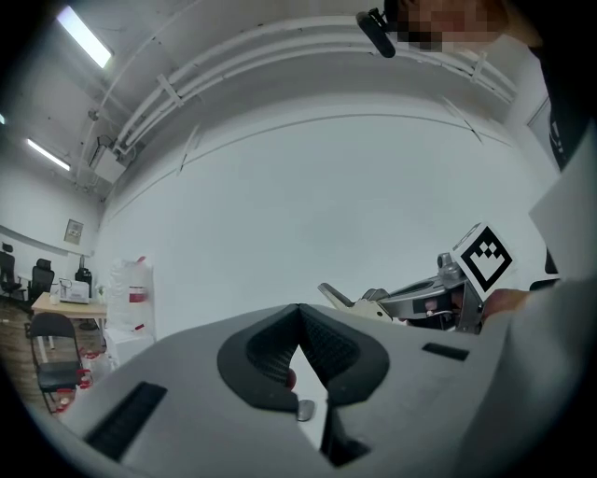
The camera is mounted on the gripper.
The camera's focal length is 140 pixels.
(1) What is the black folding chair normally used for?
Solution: Sitting on
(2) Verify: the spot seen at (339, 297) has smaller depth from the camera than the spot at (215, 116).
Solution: Yes.
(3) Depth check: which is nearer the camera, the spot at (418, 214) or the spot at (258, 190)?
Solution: The spot at (418, 214).
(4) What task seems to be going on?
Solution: Handling something with a hand-held gripper
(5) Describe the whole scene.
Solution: A wide fisheye view shows a black-fingered gripper in front of a plain, pale surface in a white-walled room. On the right are a metallic device with a black-and-white square marker and part of a person. Chairs, a table and white plastic bags are on the left, with strip lights on the ceiling above.
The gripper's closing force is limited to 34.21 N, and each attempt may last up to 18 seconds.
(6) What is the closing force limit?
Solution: The closing force is limited to 34.21 N.
